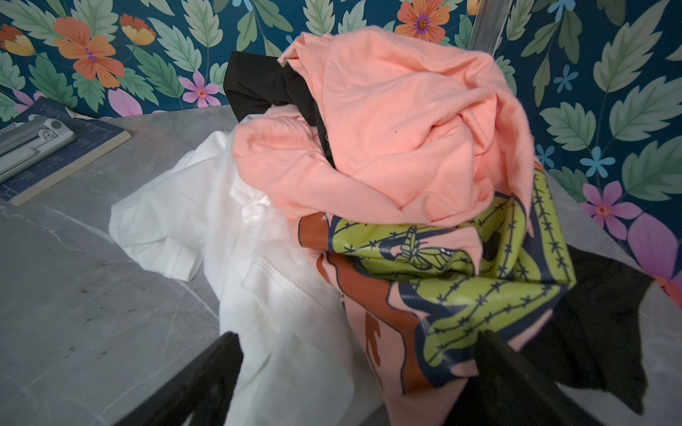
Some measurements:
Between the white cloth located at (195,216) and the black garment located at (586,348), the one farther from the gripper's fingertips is the white cloth.
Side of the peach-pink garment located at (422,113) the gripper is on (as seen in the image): left
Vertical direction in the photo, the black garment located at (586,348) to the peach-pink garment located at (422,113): up.
